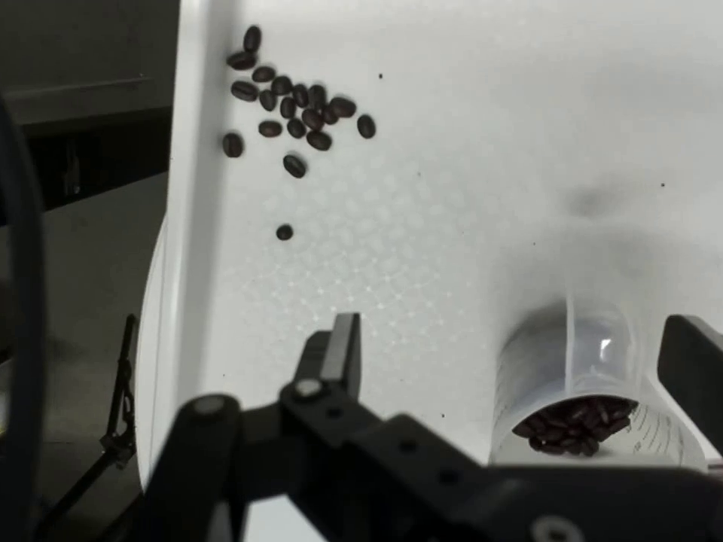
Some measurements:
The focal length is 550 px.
Note to self: check how much farther the white tray near x=404, y=248 is from the camera than the spot at x=187, y=403. In millimetres, please. Answer in JSON.
Answer:
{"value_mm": 172}
Note to self: check how much farther the spot at x=713, y=59 is from the camera than the spot at x=345, y=430. In millimetres, please. Answer in JSON.
Answer:
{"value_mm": 129}
Note to self: check how much farther the spot at x=77, y=272 is from the camera than the spot at x=629, y=251. In millimetres, please. Answer in JSON.
Answer:
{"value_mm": 1026}
